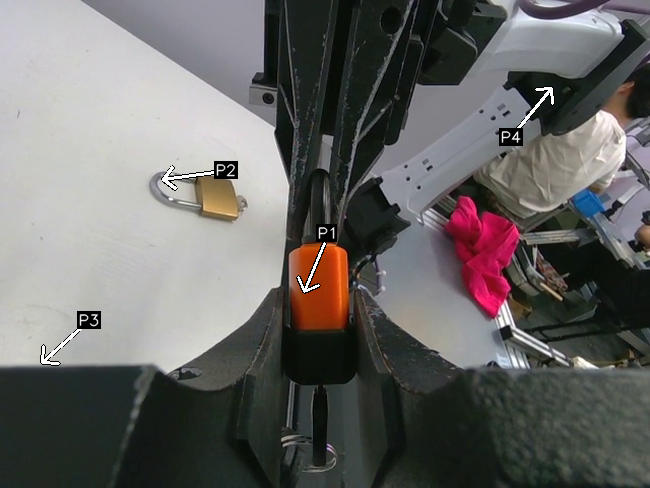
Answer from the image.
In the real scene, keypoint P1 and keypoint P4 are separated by 43.7 cm, point to point.
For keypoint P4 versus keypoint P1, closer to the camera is keypoint P1.
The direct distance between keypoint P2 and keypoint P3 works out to 26.0 cm.
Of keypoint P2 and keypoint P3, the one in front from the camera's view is keypoint P3.
